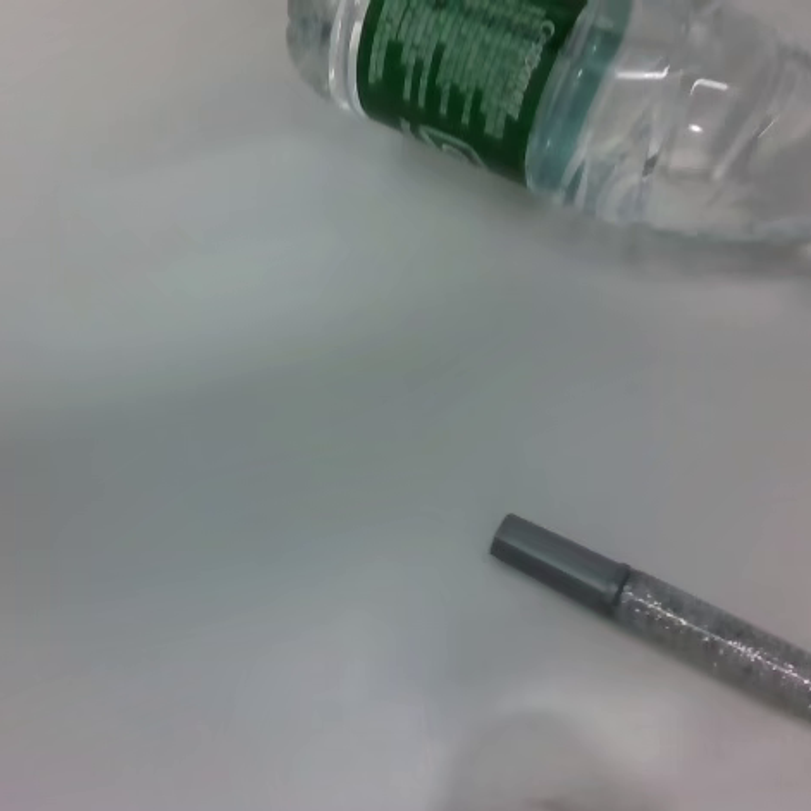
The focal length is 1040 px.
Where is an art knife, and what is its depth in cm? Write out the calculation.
Location: (691, 610)
Opposite edges: (672, 654), (698, 600)
Apparent size = sqrt((698 - 672)^2 + (654 - 600)^2) = 60 px
Actual size: about 1.5 cm
Distance from the camera = focal length * actual size / apparent size = 1040 * 1.5 / 60 = 26.0 cm
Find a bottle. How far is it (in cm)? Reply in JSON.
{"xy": [588, 88], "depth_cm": 25.6}
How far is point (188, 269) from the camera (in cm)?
32.3
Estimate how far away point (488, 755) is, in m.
0.253
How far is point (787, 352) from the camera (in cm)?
27.1
